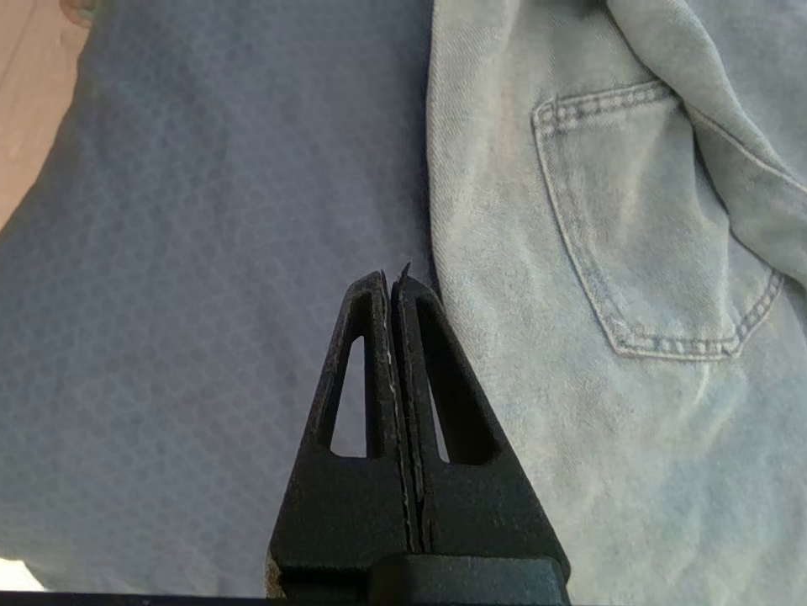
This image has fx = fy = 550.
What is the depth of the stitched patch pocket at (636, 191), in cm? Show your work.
True size ≈ 15.5 cm
Opposite edges: (588, 95), (720, 358)
Apparent size = sqrt((720 - 588)^2 + (358 - 95)^2) = 294 px
Depth = focal length * true size / apparent size = 550 * 15.5 / 294 = 29.0 cm
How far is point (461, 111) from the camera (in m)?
0.241
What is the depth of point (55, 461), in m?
0.224
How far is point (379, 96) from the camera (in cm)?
25.3
